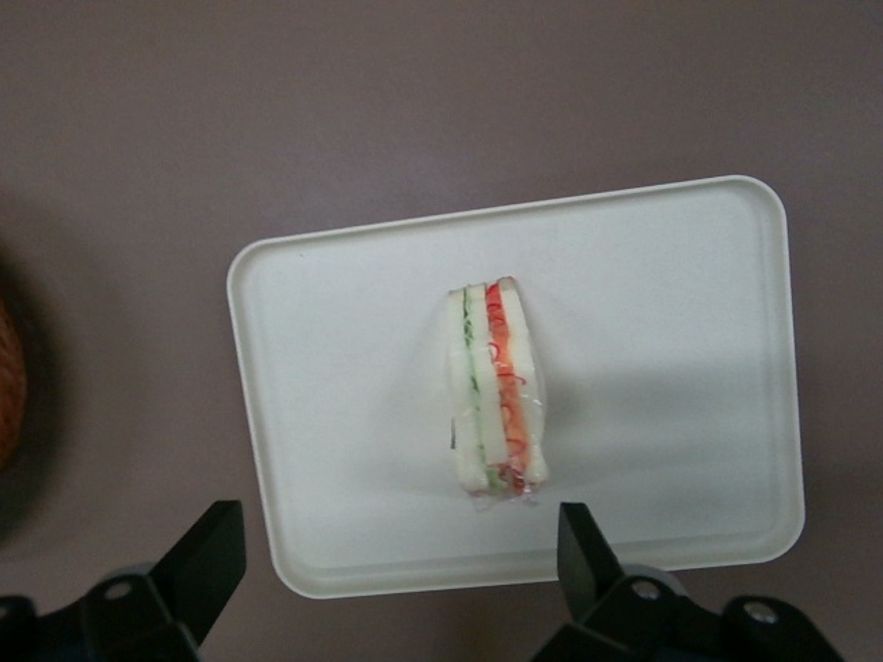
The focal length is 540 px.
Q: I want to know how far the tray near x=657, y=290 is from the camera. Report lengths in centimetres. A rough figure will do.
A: 36 centimetres
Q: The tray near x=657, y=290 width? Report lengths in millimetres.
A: 268 millimetres
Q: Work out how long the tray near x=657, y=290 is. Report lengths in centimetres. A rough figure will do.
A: 38 centimetres
